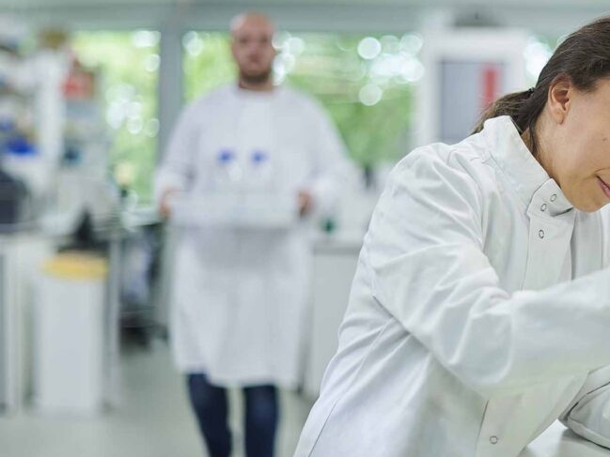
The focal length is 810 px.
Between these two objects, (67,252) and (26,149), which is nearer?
(67,252)

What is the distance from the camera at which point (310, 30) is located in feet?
21.6

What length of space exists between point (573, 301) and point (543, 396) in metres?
0.31

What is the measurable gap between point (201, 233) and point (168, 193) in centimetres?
18

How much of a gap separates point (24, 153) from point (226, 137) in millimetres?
3217

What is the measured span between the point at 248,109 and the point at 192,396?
103 cm

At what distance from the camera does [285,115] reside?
2.95 m

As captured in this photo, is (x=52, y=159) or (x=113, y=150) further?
(x=113, y=150)

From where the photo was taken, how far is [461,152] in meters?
1.12

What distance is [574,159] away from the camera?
1.06m

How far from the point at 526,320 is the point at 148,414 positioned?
3.36 metres

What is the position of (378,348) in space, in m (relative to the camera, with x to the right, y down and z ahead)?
(0.10, 0.16, 1.10)

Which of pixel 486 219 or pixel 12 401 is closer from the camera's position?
pixel 486 219

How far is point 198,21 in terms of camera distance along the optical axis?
6592 mm

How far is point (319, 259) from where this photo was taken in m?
4.10

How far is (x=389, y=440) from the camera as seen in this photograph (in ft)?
3.48

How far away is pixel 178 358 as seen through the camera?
9.40 feet

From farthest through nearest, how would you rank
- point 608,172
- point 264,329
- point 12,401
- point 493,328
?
point 12,401 → point 264,329 → point 608,172 → point 493,328

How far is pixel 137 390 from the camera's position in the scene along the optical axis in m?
4.43

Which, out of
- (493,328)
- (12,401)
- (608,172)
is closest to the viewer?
(493,328)

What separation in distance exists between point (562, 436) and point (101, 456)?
2.47m

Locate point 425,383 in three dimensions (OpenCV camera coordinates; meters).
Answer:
(0.16, 0.20, 1.05)

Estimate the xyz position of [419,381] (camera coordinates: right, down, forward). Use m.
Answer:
(0.15, 0.20, 1.05)
